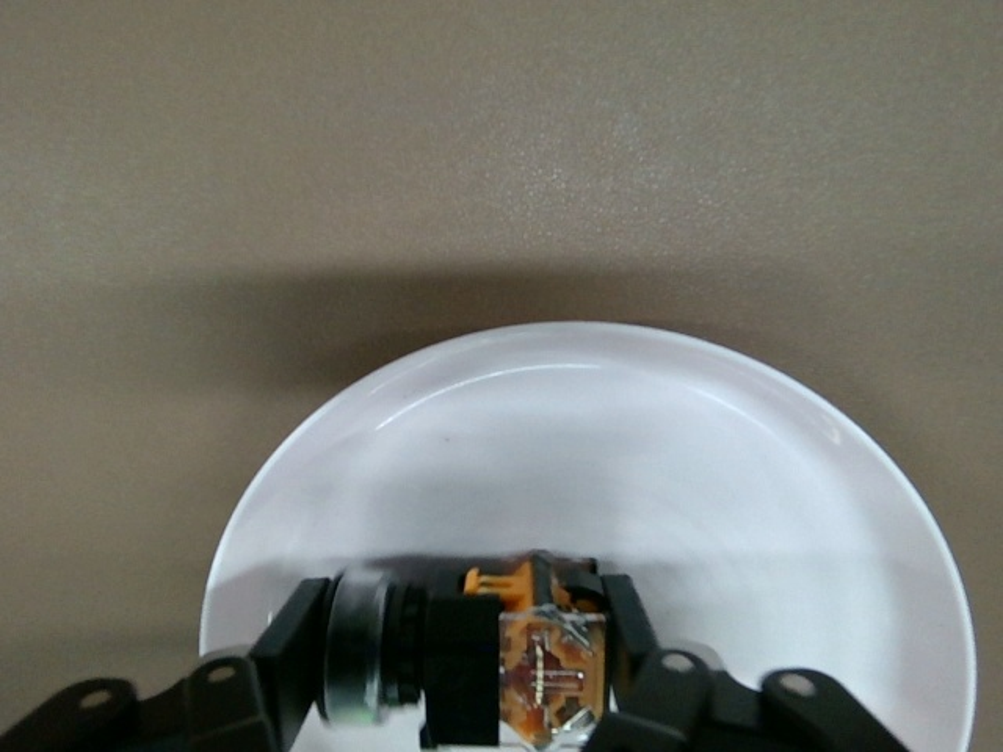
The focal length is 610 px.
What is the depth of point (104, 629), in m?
0.17
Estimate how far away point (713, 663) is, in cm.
15.8
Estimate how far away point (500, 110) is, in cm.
14.1
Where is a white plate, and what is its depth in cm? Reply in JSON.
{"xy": [646, 450], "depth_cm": 15.0}
